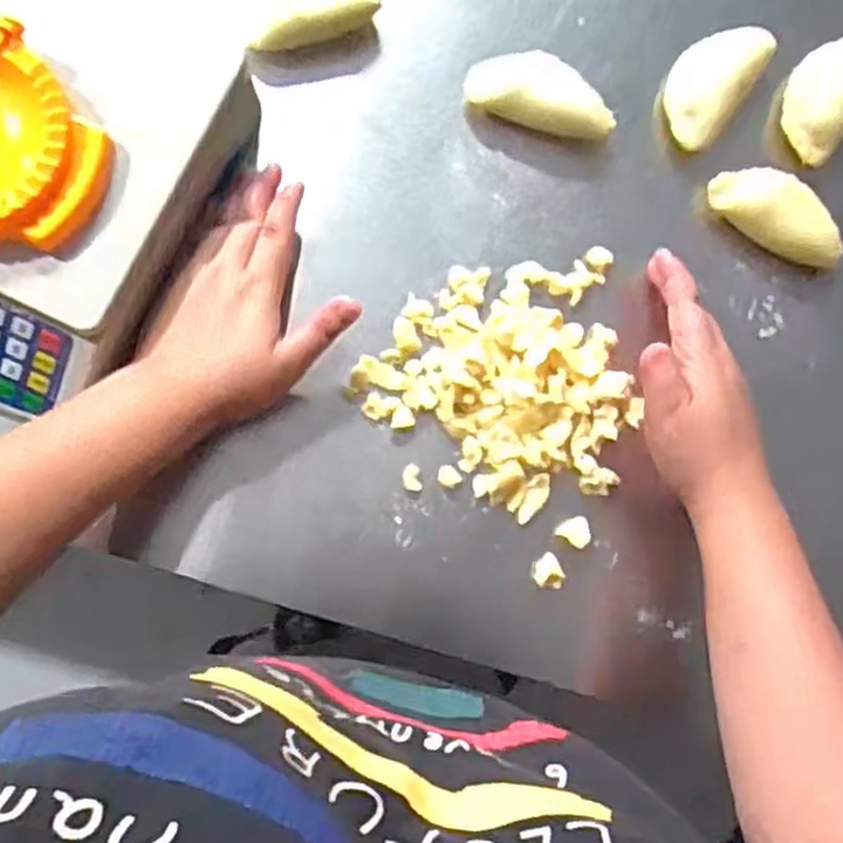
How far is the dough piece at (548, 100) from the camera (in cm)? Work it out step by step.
Opposite edges: (465, 74), (616, 125)
Actual size ≈ 9.6 cm
Size in pixels = √((616 - 465)² + (125 - 74)²) = 159 px
Focal length ≈ 810 px
Depth = focal length · actual size / size in pixels = 810 · 9.6 / 159 = 48.9 cm
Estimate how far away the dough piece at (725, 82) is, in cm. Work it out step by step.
Opposite edges: (765, 28), (679, 148)
Actual size ≈ 9.3 cm
Size in pixels = √((765 - 679)² + (148 - 28)²) = 148 px
Depth = focal length · actual size / size in pixels = 810 · 9.3 / 148 = 50.9 cm
